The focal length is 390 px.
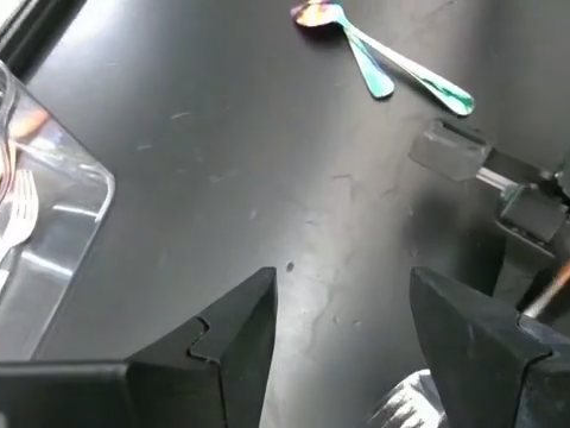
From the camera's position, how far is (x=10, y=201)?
0.987 feet

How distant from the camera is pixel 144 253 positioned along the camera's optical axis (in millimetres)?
271

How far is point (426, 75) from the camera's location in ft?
0.892

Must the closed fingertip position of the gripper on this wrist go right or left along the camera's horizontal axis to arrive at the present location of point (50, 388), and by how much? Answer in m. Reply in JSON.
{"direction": "left", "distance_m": 0.039}

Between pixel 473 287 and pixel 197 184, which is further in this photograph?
pixel 197 184

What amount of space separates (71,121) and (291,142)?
0.626 feet

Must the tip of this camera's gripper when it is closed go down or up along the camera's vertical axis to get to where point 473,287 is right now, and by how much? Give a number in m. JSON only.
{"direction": "down", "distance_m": 0.023}

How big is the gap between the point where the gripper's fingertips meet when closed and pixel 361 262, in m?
0.134

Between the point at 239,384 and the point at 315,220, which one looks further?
the point at 315,220

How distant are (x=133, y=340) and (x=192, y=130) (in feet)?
0.514

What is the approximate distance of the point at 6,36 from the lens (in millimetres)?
363

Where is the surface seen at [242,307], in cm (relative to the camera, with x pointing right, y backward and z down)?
(-0.8, -7.9, 1.9)

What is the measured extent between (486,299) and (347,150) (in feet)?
0.654

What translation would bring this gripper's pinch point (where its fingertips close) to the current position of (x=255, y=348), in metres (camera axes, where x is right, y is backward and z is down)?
(-0.023, 0.028, 0.008)

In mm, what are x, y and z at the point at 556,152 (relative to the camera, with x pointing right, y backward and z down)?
(177, -238, -40)

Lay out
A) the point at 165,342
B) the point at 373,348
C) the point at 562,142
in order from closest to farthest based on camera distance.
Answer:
the point at 165,342
the point at 373,348
the point at 562,142

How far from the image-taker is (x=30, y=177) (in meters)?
0.309

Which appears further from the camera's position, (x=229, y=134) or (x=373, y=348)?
(x=229, y=134)

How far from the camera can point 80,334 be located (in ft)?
0.849

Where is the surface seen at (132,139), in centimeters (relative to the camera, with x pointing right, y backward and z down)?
(-12.0, -31.1, -5.8)

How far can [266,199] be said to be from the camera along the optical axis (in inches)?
10.54

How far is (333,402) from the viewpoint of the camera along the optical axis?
21.2 cm

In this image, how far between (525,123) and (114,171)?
29.9 centimetres

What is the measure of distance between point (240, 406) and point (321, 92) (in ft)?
0.843

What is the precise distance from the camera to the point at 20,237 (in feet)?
0.940

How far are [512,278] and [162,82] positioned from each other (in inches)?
11.75

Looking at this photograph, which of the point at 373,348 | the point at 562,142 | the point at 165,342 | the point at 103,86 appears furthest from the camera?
the point at 103,86
